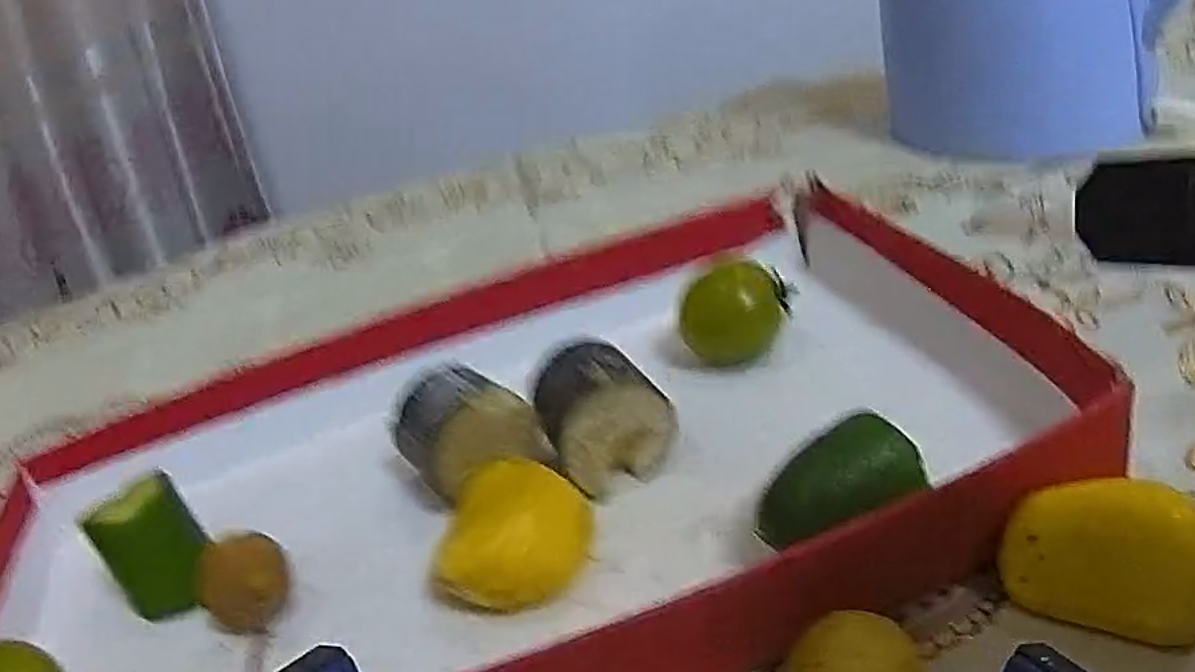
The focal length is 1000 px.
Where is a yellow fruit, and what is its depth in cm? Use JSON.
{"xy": [1103, 555], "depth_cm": 19.7}
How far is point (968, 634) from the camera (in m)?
0.215
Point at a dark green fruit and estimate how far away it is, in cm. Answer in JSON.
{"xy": [859, 464], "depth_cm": 22.8}
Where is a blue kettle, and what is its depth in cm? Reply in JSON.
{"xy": [1022, 14], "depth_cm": 45.0}
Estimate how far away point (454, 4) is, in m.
1.157
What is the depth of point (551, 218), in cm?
52.2
